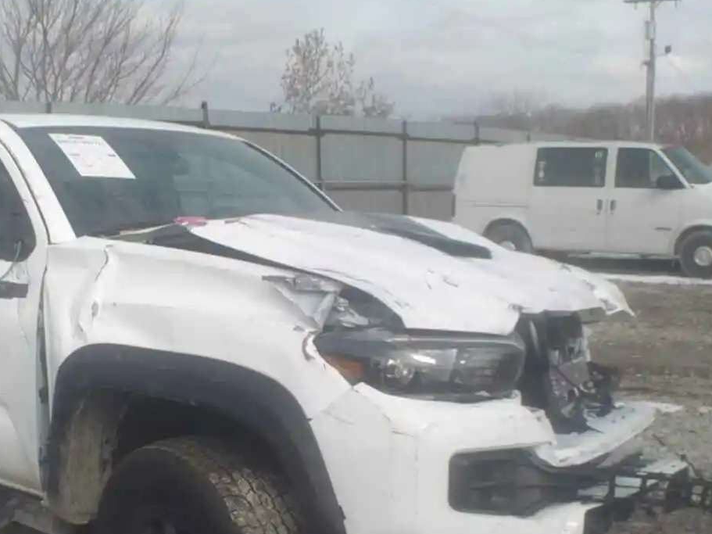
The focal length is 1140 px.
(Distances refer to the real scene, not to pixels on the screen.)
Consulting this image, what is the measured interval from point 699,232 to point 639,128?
106ft

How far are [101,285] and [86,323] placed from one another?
122mm

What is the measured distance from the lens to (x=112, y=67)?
787 inches

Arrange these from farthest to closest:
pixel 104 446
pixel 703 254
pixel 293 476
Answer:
pixel 703 254 > pixel 104 446 > pixel 293 476

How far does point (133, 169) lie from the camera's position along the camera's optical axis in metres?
4.03

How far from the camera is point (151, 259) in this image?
3299 mm

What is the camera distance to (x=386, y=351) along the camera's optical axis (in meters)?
2.85

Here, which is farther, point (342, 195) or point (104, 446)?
point (342, 195)

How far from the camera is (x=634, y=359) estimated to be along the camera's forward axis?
9255 millimetres

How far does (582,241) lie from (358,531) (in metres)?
13.5

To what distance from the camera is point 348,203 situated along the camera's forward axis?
681 inches

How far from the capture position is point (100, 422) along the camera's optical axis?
3.47 m

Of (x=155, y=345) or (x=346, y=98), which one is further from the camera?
(x=346, y=98)

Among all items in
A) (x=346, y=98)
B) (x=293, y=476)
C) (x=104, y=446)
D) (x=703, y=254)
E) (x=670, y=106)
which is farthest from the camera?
(x=670, y=106)

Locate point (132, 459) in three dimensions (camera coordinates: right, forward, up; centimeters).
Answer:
(-64, 318, -55)

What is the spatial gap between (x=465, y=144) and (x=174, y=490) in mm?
17832

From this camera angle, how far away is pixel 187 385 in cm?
310

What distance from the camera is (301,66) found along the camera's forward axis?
34831mm

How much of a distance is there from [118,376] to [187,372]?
10.6 inches

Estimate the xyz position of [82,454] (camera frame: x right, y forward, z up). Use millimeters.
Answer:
(-852, 3451, -583)

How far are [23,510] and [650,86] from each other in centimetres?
4010

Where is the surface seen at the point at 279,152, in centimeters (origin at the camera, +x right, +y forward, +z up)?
(-104, 1542, 153)

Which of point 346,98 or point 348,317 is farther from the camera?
point 346,98
